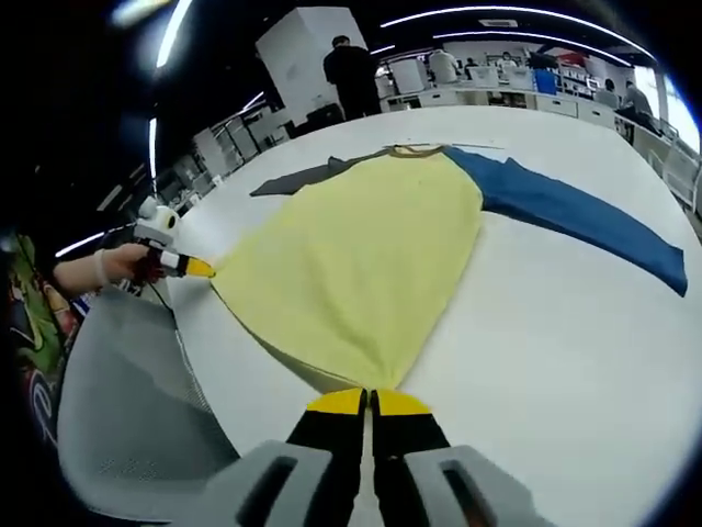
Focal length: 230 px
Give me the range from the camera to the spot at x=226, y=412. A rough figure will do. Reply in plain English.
Seen from the camera, the spot at x=226, y=412 lies at a depth of 16 cm.
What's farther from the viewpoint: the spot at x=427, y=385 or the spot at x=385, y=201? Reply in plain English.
Between the spot at x=427, y=385 and the spot at x=385, y=201, the greater distance from the camera belongs to the spot at x=385, y=201.
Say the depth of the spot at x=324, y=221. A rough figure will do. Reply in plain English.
In this image, the depth of the spot at x=324, y=221 is roughly 31 cm.
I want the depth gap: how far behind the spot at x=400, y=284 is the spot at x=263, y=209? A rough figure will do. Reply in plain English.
The front-to-back separation from the spot at x=400, y=284 back to the spot at x=263, y=209 is 28 cm.
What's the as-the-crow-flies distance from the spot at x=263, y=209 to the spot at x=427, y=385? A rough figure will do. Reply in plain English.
The vector from the spot at x=263, y=209 to the spot at x=427, y=385 has a length of 49 cm.
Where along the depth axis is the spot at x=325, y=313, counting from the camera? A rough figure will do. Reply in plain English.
The spot at x=325, y=313 has a depth from the camera of 20 cm.
